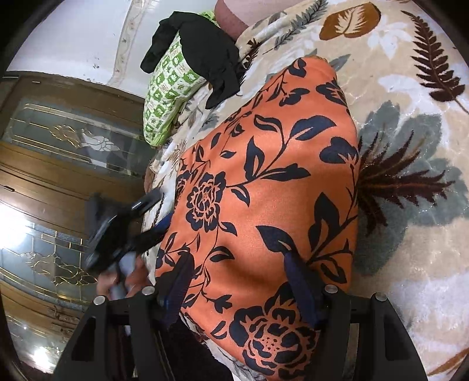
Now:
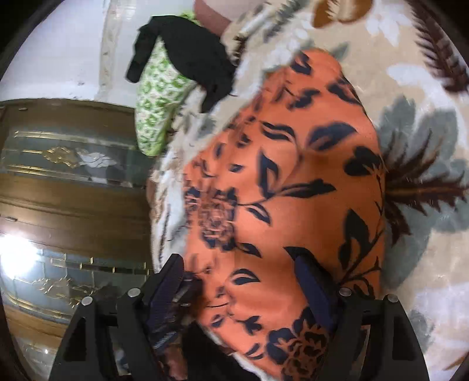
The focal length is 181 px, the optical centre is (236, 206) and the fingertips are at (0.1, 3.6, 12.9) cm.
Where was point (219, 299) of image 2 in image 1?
[197, 279]
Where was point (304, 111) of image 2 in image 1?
[293, 107]
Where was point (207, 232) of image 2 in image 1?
[196, 214]
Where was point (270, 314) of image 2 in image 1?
[243, 292]
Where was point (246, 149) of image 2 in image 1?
[239, 138]
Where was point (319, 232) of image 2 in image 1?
[291, 213]
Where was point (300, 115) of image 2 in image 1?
[289, 110]
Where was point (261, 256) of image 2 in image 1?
[237, 233]
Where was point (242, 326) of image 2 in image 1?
[212, 305]
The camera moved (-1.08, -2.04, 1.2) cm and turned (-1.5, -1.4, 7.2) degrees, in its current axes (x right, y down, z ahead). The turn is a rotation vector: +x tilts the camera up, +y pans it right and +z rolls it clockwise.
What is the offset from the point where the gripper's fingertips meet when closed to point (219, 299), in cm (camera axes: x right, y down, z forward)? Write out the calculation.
In image 1: (197, 279)
Lens distortion: too large to triangulate
Depth by eye ≈ 17.3 cm
Right of the camera ≈ -1.8 cm
Down from the camera ≈ 10.0 cm
Offset = (right, down, depth) - fingertips = (-1.8, 10.0, 17.3) - (0.1, 3.6, 12.9) = (-1.9, 6.4, 4.4) cm
Between the fingers? no
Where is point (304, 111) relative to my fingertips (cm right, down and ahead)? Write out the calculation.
In image 1: (293, 107)
Lens distortion: too large to triangulate
Depth by eye ≈ 11.2 cm
Right of the camera ≈ 4.9 cm
Down from the camera ≈ -6.9 cm
Offset = (right, down, depth) - fingertips = (4.9, -6.9, 11.2) - (0.1, 3.6, 12.9) = (4.8, -10.5, -1.7) cm
Between the fingers? no
